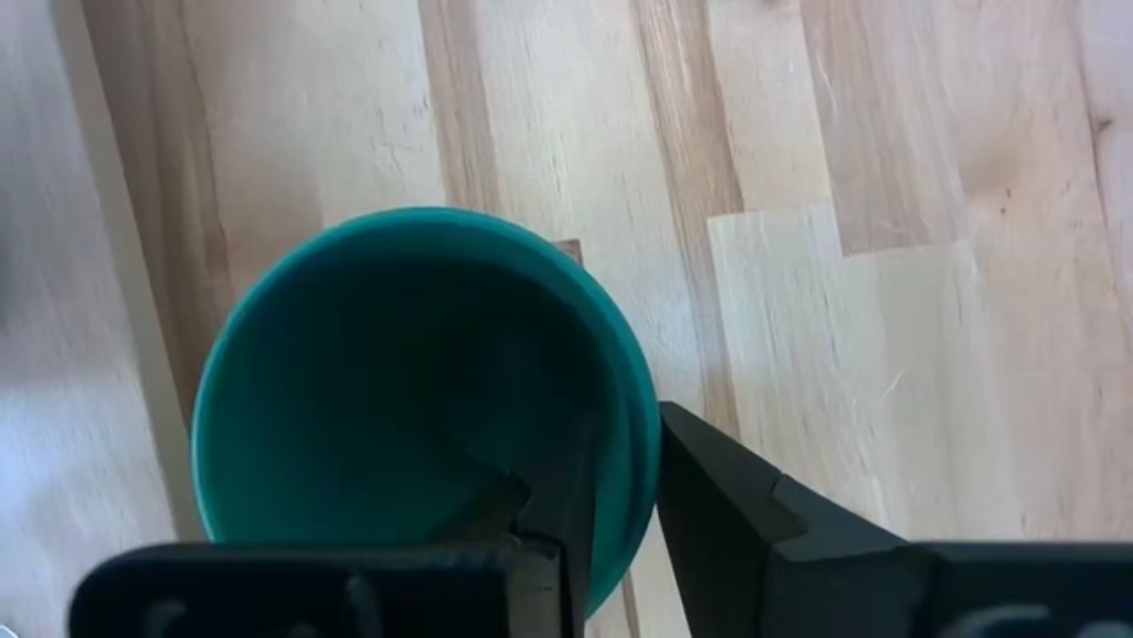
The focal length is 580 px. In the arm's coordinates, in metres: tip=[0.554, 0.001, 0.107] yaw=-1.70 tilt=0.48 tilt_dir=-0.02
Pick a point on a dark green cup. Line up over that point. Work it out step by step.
Dark green cup: pixel (427, 334)
Spot straight below the gripper: (617, 414)
Gap right in the picture ≈ -0.049 m
Gap up in the picture ≈ 0.022 m
Picture right, in the arm's axes = (cos(yaw), sin(yaw)) = (cos(-1.70), sin(-1.70)) = (-0.129, -0.992)
Picture up, in the arm's axes = (-sin(yaw), cos(yaw)) = (0.992, -0.129)
Move = gap right · picture right + gap up · picture up = -0.049 · (-0.129, -0.992) + 0.022 · (0.992, -0.129) = (0.028, 0.046) m
Target = tip + move = (0.554, 0.001) + (0.028, 0.046) = (0.582, 0.047) m
Distance to move = √(0.028² + 0.046²) = 0.054 m
Lined up to begin with (within 0.02 m)? 0.054 ≥ 0.02, so no
